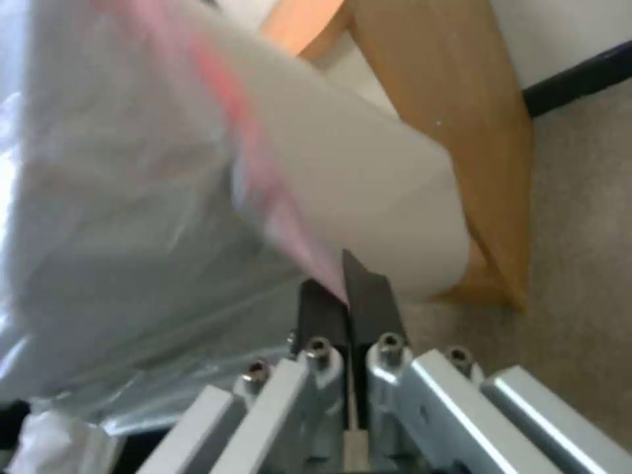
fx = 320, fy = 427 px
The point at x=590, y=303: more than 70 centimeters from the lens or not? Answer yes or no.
No.
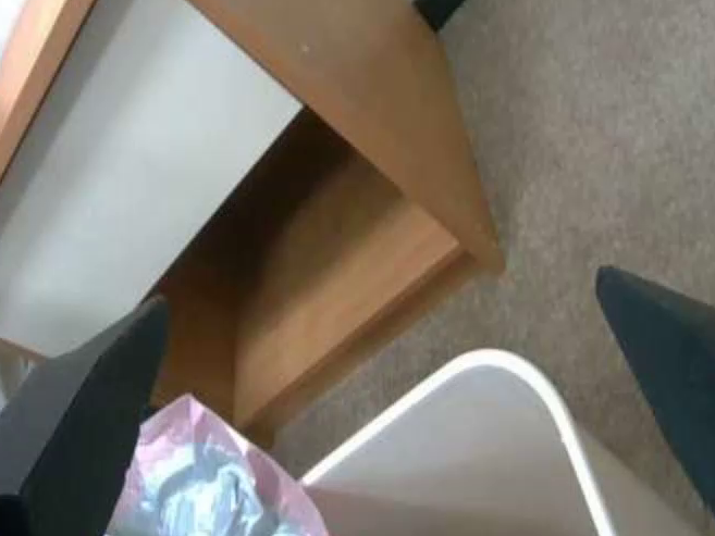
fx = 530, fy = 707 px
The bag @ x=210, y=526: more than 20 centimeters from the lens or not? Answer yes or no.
Yes.
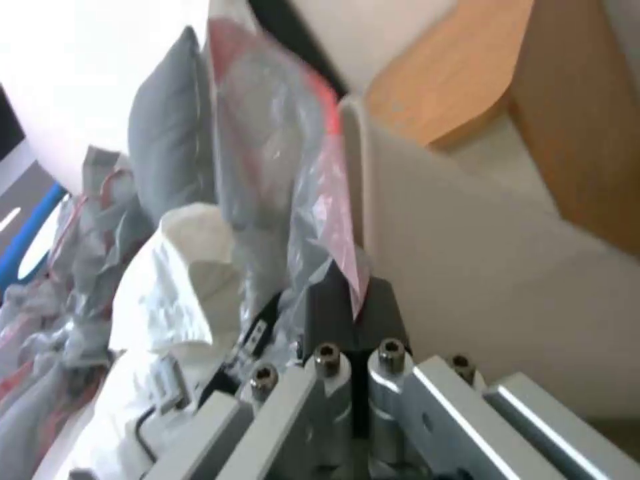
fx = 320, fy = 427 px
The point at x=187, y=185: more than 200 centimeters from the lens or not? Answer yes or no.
No.
